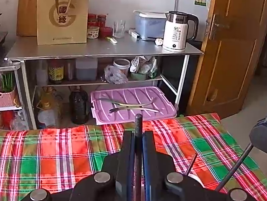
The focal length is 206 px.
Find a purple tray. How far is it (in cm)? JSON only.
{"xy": [114, 116], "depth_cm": 125.3}
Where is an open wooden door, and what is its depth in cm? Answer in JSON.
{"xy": [236, 9], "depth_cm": 130.3}
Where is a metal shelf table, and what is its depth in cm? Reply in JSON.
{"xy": [102, 49], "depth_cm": 117.3}
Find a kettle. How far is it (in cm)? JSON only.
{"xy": [176, 30], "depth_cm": 119.7}
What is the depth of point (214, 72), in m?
1.499
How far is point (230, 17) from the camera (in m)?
1.314
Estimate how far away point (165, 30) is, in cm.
126.3
